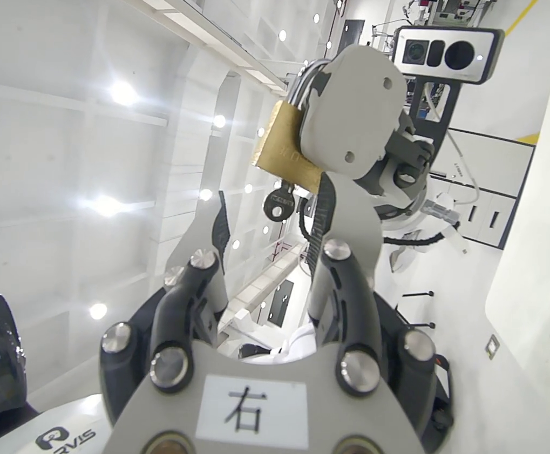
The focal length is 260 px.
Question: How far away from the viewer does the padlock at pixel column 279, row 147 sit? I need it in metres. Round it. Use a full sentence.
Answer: Looking through the camera, the padlock at pixel column 279, row 147 is about 0.14 metres away.

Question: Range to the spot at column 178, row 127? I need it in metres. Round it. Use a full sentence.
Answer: In camera coordinates, the spot at column 178, row 127 has a depth of 3.51 metres.

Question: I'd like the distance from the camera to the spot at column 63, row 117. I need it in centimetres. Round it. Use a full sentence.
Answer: Relative to the camera, the spot at column 63, row 117 sits at a depth of 237 centimetres.

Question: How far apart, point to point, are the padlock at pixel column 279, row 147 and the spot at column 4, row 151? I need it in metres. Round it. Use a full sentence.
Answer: The direct distance between the padlock at pixel column 279, row 147 and the spot at column 4, row 151 works out to 3.27 metres.

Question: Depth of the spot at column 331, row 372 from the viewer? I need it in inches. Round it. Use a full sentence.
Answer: The spot at column 331, row 372 lies at roughly 3 inches from the camera.

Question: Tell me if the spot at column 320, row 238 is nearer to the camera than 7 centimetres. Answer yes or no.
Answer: No.

